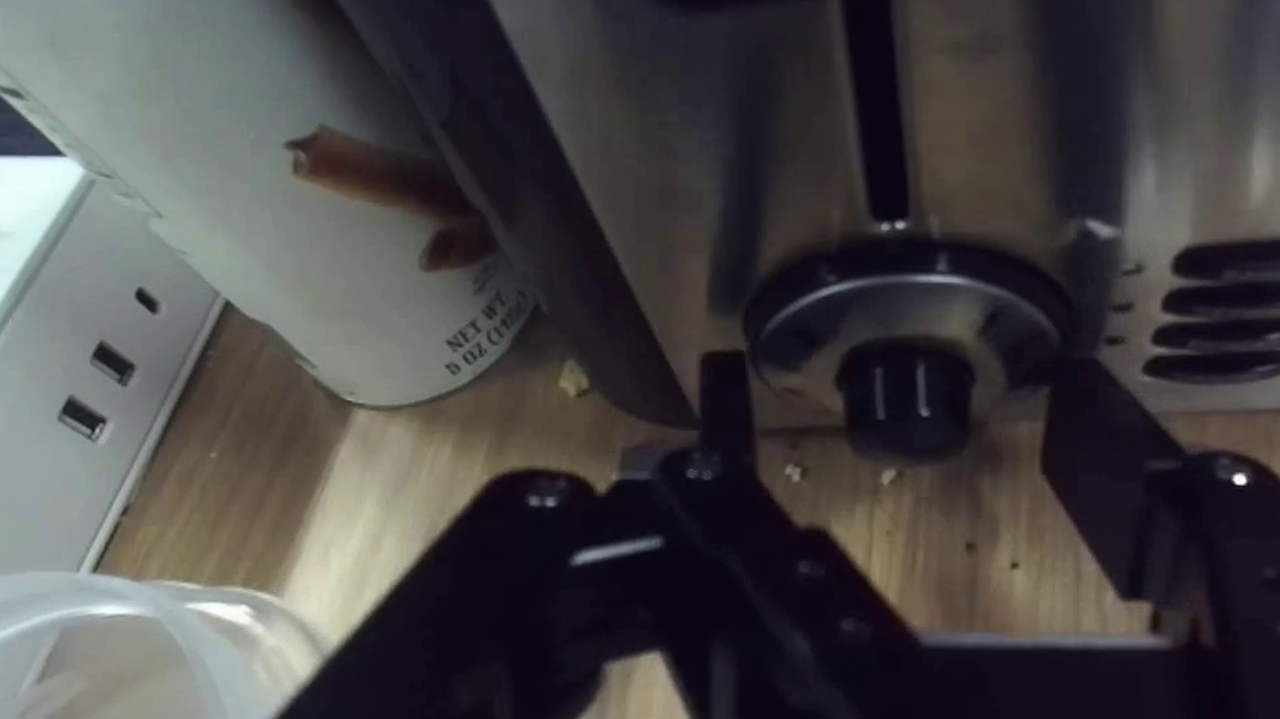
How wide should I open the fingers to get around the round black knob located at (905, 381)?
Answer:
1.9 cm.
